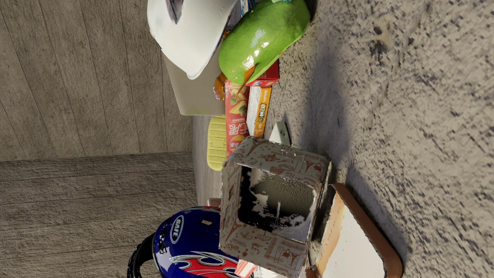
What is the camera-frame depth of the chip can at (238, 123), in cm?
89.9
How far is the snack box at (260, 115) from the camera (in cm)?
79.5
